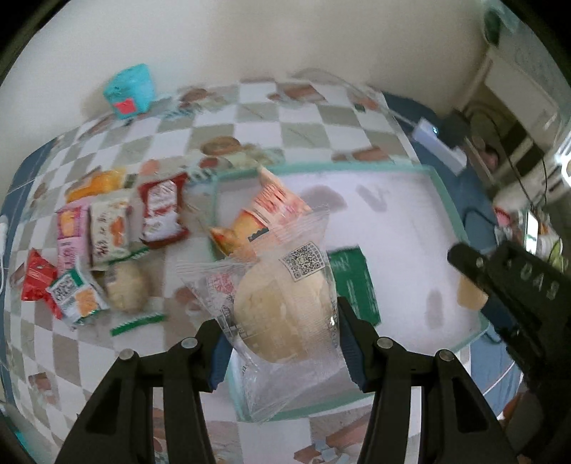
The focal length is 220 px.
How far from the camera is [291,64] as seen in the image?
31.8 centimetres

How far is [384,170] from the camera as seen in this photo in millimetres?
241

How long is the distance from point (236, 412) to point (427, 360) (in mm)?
170

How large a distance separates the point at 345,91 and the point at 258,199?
12.82 inches

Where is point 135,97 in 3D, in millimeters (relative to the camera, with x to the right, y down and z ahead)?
(-265, -261, 252)

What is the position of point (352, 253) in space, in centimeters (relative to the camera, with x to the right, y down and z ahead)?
(6.0, 0.8, 18.9)

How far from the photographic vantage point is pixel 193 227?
217mm

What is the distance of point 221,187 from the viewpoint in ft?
0.724

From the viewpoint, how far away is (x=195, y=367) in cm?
6.8

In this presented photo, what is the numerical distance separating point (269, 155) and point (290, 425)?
0.984ft

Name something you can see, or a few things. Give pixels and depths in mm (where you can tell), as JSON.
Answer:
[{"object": "orange snack bag", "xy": [264, 218], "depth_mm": 183}, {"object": "teal box", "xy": [130, 91], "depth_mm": 233}, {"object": "red sachet", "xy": [160, 211], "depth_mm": 194}, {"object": "clear-wrapped round bun", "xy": [285, 307]}, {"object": "teal-rimmed white tray", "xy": [449, 200], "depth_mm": 227}, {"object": "green packet", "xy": [351, 286], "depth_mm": 177}]

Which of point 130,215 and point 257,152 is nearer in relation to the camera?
point 130,215

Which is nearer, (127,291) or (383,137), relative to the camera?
(127,291)

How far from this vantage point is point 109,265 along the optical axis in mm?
182

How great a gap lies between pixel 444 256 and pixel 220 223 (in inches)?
10.68

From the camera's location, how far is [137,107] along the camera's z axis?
27.4 cm

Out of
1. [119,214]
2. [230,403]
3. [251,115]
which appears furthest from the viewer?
[251,115]

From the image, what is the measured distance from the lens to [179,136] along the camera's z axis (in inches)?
10.52
